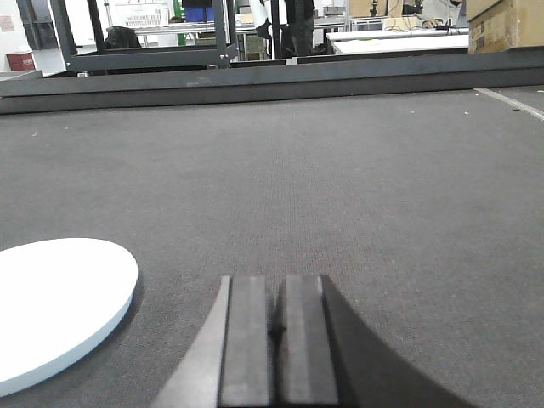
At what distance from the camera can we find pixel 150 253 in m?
0.405

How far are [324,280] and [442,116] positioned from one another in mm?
778

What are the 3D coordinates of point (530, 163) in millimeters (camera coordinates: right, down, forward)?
(336, -34, 549)

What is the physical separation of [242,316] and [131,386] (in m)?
0.225

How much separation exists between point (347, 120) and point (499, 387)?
2.048 ft

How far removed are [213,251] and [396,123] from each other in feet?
1.634

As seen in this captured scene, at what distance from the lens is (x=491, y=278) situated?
34.1 centimetres

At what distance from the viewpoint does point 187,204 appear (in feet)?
1.650

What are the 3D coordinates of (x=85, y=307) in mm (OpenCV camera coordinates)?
(-159, 100, 361)

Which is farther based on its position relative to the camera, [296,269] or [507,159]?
[507,159]

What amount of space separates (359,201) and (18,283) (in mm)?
359

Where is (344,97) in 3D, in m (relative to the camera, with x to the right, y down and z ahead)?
(0.182, -0.232, 1.048)

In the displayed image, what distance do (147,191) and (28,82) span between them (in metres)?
0.836

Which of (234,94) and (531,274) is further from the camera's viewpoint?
(234,94)

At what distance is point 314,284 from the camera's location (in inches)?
4.21

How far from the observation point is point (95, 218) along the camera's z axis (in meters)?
0.492

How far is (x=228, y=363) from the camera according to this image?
80 mm

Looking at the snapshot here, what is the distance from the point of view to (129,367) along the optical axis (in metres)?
0.278

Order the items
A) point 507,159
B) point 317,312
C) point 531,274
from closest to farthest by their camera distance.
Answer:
point 317,312 → point 531,274 → point 507,159

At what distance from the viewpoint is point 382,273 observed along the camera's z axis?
363mm

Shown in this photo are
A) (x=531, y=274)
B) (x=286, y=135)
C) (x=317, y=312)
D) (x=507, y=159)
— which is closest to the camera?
(x=317, y=312)

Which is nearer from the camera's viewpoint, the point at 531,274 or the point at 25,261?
the point at 531,274

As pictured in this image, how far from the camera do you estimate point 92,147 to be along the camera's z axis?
2.503 feet
